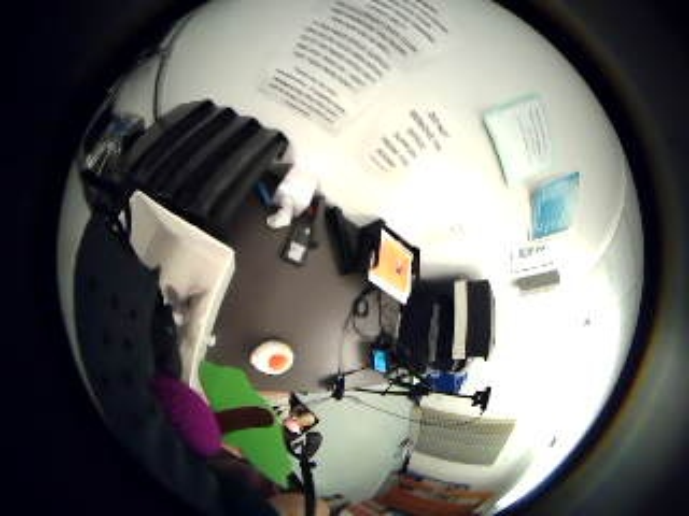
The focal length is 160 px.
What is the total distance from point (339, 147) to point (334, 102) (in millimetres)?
145

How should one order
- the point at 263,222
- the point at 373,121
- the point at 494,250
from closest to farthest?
1. the point at 373,121
2. the point at 263,222
3. the point at 494,250

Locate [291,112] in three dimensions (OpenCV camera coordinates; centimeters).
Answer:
(-16.7, -39.3, 36.2)

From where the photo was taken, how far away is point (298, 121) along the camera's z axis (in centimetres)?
38.8

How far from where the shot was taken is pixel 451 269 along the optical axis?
1.07m

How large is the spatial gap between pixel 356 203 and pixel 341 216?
0.09 metres

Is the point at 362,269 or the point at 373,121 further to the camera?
the point at 362,269

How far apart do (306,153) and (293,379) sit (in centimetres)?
78.7

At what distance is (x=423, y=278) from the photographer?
132.2cm

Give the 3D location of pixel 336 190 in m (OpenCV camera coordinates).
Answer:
(-0.051, -0.236, 0.631)

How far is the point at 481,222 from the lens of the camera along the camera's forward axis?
1.961 ft

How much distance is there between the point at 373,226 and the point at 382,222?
48 millimetres

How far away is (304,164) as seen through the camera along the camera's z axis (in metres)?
0.53

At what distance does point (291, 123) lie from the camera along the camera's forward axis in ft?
1.29

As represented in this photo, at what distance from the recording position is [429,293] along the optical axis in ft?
3.73

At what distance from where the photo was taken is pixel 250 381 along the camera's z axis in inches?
14.22

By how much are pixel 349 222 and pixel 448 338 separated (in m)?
1.05

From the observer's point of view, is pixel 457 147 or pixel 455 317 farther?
pixel 455 317

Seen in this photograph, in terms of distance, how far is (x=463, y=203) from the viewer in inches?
21.28

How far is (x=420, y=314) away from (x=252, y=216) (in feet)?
3.97

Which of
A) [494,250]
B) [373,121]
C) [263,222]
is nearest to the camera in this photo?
[373,121]

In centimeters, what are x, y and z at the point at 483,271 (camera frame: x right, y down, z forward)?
(100.5, 17.5, 99.5)

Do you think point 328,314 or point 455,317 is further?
point 455,317
